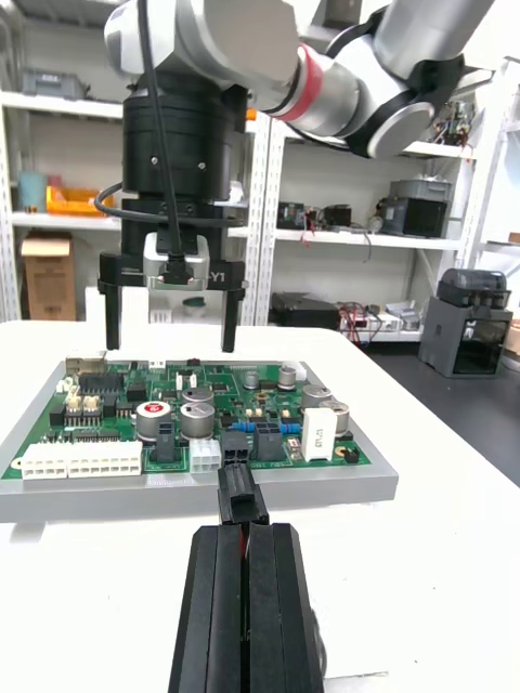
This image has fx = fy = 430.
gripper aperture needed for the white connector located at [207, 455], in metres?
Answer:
I'd estimate 0.014 m.
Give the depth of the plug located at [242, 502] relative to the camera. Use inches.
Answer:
Approximately 4.8 in.
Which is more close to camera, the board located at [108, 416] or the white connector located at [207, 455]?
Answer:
The white connector is closer.
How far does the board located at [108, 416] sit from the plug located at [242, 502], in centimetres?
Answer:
It's about 15.8 cm.
